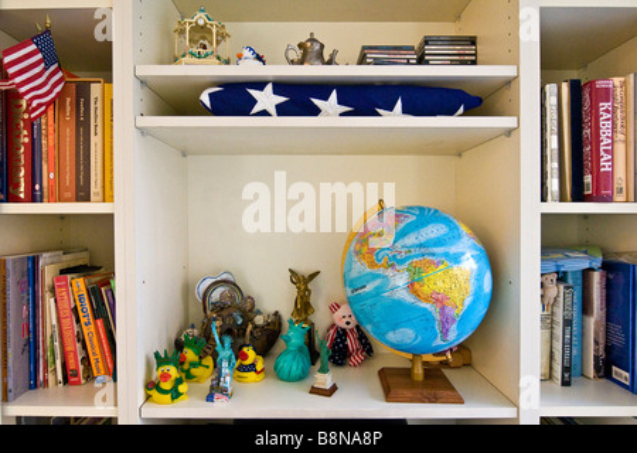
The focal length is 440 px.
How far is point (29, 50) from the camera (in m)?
0.829
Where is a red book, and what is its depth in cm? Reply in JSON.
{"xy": [598, 139], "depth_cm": 89.5}
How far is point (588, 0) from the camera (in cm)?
87.3
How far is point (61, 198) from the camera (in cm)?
89.6
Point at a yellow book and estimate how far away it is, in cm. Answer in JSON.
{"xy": [108, 142], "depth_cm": 89.5}
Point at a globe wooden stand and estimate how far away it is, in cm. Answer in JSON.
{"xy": [418, 384], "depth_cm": 91.9}
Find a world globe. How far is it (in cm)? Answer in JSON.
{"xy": [416, 279], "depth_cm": 82.9}
